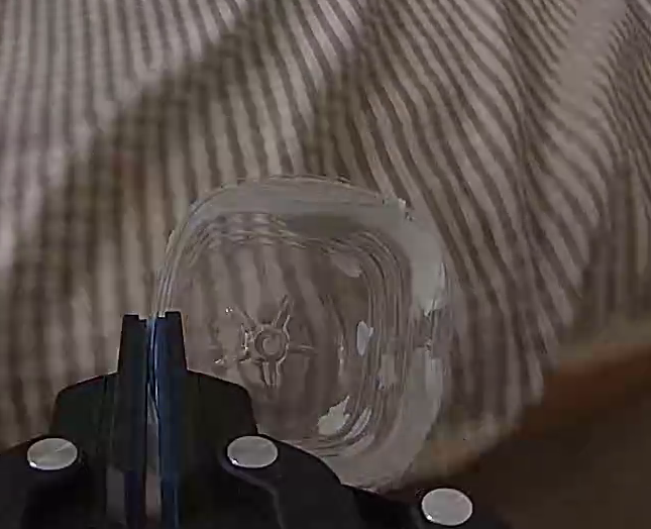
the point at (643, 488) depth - 699 mm
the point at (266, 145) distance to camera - 315 mm
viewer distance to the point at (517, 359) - 286 mm
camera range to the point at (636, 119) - 351 mm
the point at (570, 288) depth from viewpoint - 287 mm
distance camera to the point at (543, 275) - 294 mm
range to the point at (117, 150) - 298 mm
